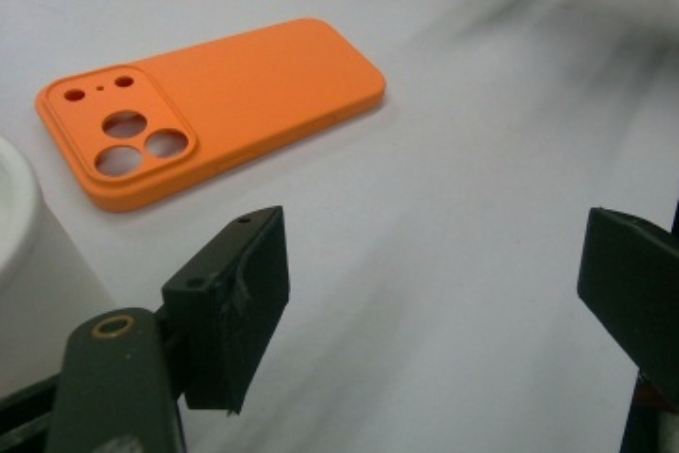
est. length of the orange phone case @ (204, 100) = 0.152 m
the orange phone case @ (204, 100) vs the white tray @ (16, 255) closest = the white tray
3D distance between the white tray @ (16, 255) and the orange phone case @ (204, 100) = 0.152 m
